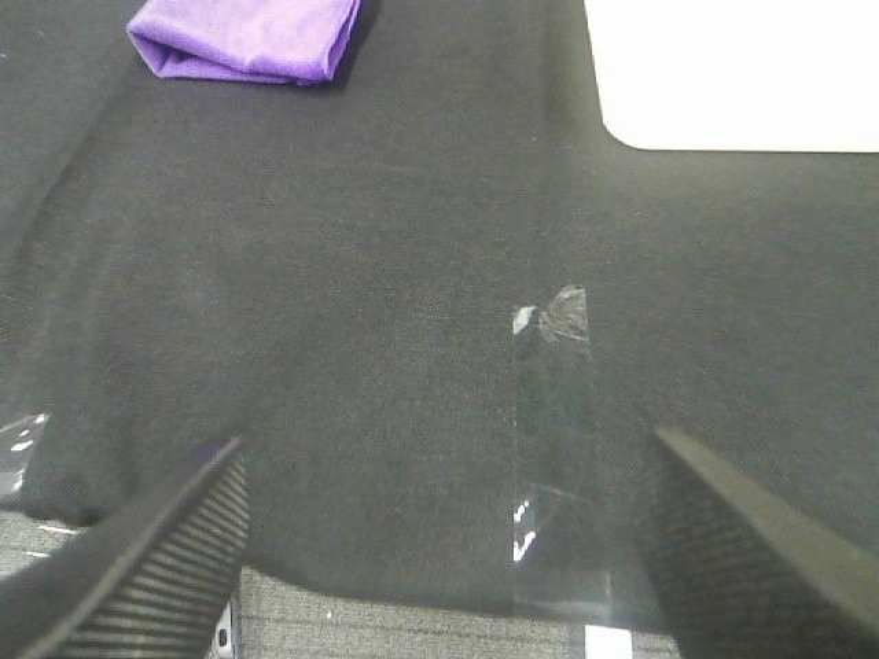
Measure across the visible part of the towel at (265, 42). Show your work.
Real span ≈ 15.5 cm
Edges: (133, 42), (346, 42)
Span in pixels = 346 - 133 = 213 px
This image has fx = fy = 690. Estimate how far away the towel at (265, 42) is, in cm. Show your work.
Distance = focal length * real span / span in pixels = 690 * 15.5 / 213 = 50.2 cm
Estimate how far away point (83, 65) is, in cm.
52.6
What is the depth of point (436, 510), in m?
0.337
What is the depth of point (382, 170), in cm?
46.1
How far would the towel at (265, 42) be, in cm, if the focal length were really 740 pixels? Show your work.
Distance = focal length * real span / span in pixels = 740 * 15.5 / 213 = 53.8 cm
